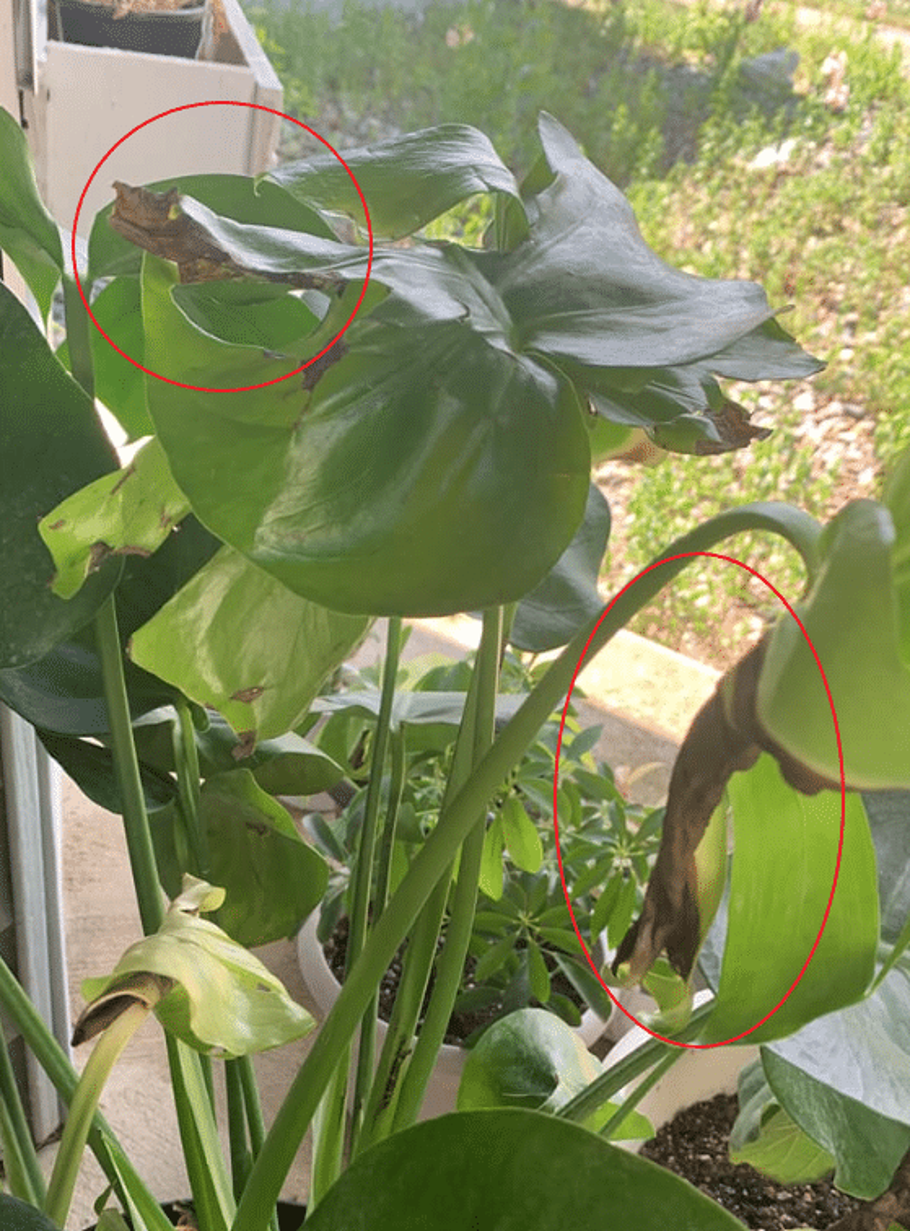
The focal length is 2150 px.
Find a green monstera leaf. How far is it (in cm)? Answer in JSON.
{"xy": [427, 375], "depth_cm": 78.9}
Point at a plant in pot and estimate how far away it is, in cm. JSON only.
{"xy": [511, 888], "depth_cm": 158.8}
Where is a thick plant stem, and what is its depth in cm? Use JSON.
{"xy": [354, 945], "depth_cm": 108.5}
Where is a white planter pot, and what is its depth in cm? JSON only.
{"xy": [446, 1054], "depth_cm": 145.2}
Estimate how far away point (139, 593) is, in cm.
104.8
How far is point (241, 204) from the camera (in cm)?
91.7
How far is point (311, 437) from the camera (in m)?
0.774
